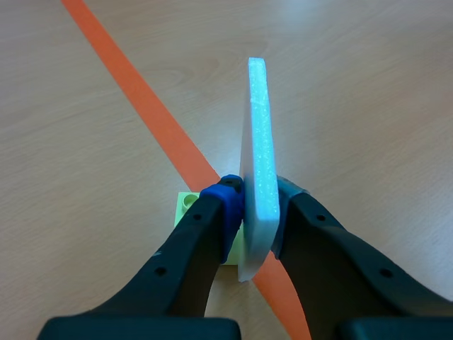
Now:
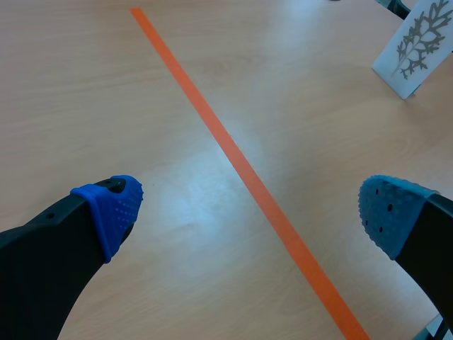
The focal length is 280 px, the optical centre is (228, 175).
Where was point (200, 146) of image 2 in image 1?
hidden
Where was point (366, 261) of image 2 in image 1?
out of view
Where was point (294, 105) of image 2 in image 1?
[364, 122]
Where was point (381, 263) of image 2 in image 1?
out of view
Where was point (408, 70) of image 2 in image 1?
out of view
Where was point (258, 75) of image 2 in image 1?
[284, 73]
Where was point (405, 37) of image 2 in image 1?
out of view
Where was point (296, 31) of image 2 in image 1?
out of view
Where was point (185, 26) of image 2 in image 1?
[151, 12]
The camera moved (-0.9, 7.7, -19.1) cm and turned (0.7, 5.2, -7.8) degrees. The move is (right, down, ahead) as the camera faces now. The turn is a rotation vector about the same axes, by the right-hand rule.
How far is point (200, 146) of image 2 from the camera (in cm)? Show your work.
Match in image 1: hidden, so can't triangulate
Depth by eye ≈ 32.8 cm
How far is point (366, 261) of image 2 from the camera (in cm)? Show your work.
Match in image 1: out of view, so can't triangulate
Depth by eye ≈ 28.0 cm
